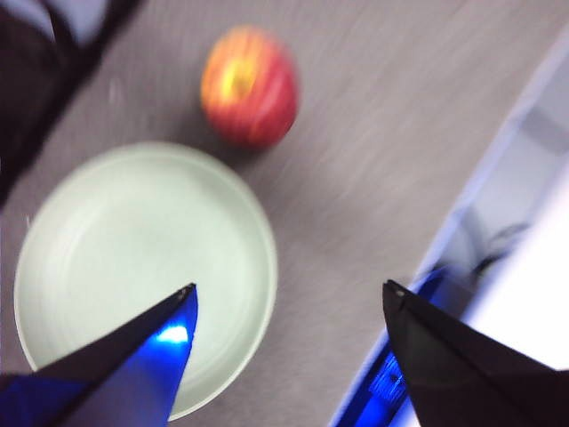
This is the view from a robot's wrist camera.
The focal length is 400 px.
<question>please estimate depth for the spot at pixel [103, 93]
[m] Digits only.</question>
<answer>0.345</answer>
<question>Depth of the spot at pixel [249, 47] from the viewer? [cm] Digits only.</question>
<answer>26.3</answer>
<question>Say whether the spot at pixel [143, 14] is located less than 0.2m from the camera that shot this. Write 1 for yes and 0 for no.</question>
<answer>0</answer>
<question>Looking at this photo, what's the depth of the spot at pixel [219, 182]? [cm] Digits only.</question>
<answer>30.4</answer>
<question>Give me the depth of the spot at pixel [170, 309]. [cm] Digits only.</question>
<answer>10.9</answer>
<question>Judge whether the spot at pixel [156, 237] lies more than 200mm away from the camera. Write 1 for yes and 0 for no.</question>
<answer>1</answer>
